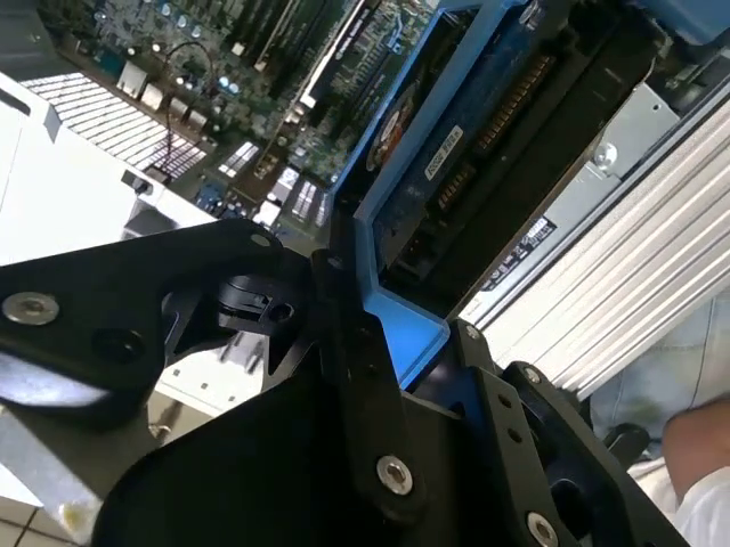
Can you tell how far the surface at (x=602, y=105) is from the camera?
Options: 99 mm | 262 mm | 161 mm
99 mm
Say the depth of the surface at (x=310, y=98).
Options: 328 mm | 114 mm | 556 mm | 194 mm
328 mm
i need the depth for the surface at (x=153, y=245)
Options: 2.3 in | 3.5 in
3.5 in
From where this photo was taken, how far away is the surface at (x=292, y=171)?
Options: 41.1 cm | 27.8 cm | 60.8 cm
41.1 cm
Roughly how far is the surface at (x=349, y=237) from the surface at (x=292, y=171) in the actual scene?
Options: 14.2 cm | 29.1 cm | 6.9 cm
29.1 cm
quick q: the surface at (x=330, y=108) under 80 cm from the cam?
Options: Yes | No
Yes
